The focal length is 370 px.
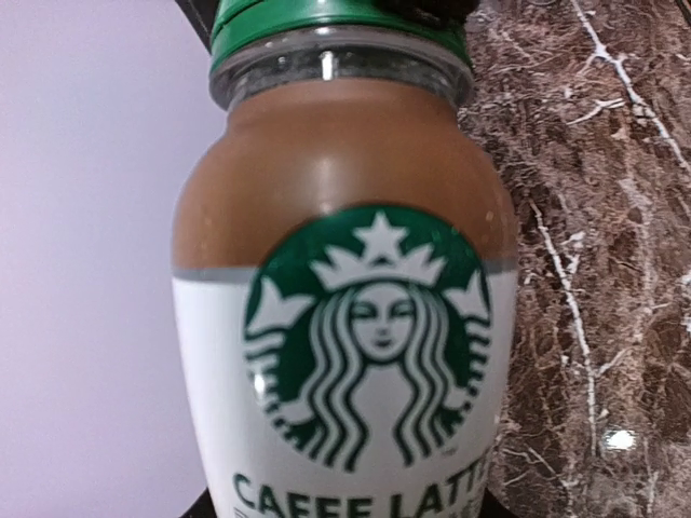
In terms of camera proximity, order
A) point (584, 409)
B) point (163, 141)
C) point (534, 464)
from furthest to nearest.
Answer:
point (163, 141) → point (534, 464) → point (584, 409)

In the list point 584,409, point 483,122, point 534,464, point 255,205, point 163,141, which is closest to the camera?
point 255,205

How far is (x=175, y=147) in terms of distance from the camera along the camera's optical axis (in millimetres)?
627

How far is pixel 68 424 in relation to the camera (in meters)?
0.443

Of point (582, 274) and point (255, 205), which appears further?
point (582, 274)

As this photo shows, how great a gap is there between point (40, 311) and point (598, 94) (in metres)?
0.799

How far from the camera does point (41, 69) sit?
18.32 inches

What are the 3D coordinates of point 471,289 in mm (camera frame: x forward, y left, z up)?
(53, -20, -4)

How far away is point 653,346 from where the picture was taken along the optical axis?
0.245 m

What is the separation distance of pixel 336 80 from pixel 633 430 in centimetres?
38.9

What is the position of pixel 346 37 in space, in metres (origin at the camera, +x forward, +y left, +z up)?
(0.053, -0.002, 0.036)

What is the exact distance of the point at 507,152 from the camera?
392 millimetres

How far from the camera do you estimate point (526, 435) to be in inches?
13.27

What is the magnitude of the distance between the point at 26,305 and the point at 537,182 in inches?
28.51

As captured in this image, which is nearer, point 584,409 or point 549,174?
point 584,409

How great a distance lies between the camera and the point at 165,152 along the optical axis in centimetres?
61.3

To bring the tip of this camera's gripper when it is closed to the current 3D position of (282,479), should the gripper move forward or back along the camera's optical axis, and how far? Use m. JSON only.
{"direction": "back", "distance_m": 0.042}

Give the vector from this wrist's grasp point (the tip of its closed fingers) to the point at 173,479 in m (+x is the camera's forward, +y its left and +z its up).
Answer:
(0.436, 0.289, -0.331)

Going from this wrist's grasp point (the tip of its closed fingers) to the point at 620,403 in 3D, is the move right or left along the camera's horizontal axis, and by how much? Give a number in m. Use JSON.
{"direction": "right", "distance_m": 0.268}

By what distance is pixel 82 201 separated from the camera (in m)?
0.511

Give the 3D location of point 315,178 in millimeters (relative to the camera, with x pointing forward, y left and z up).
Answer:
(48, 3, 11)

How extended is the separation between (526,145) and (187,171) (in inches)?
22.06

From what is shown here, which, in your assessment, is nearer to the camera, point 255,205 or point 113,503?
point 255,205

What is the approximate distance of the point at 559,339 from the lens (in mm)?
326

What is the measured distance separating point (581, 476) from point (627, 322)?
165 millimetres

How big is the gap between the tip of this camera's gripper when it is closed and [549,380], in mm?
329

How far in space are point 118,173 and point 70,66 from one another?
0.249 meters
